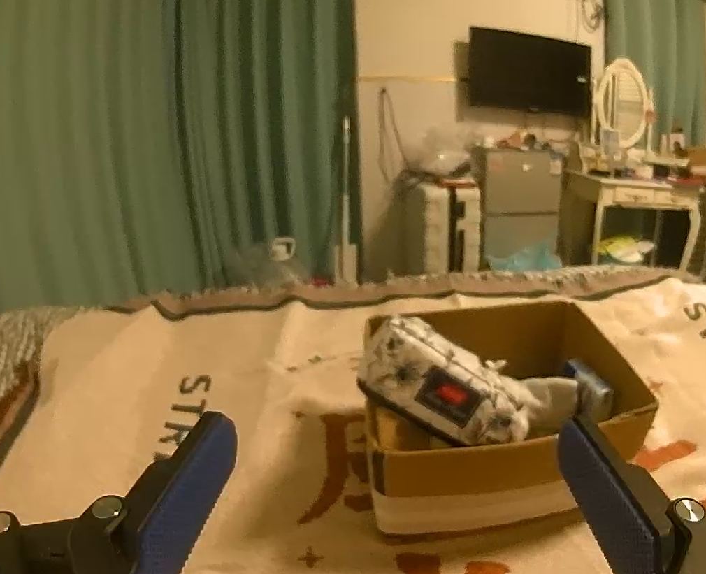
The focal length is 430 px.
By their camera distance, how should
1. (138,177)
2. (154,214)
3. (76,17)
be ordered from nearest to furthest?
1. (76,17)
2. (138,177)
3. (154,214)

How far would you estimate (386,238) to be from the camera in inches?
89.19

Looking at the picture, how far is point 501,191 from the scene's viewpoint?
1.81 m

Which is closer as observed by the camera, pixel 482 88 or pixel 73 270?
pixel 73 270

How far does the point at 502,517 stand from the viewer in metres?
0.27

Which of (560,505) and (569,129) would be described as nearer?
(560,505)

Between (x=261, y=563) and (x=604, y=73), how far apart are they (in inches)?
101.26

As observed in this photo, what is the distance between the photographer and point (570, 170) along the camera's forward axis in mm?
2014

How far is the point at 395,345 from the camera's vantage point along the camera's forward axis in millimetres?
259

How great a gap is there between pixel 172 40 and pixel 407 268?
5.603ft

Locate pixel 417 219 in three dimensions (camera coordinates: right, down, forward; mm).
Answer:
(294, -309, 1951)

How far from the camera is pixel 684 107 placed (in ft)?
6.29

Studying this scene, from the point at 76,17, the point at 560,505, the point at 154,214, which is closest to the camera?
the point at 560,505

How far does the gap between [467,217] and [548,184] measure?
17.47 inches

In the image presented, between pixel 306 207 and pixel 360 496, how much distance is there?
2.02 m

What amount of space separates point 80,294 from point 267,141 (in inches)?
51.31

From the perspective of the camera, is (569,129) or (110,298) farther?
(569,129)

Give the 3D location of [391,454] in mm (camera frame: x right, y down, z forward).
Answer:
(22, 101, 248)

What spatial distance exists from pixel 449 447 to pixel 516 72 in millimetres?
2171

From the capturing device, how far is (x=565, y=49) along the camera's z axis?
183.9 centimetres

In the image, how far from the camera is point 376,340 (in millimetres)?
267

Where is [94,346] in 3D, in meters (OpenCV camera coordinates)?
(-0.364, 0.079, 0.521)

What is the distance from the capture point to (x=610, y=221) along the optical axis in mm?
2013
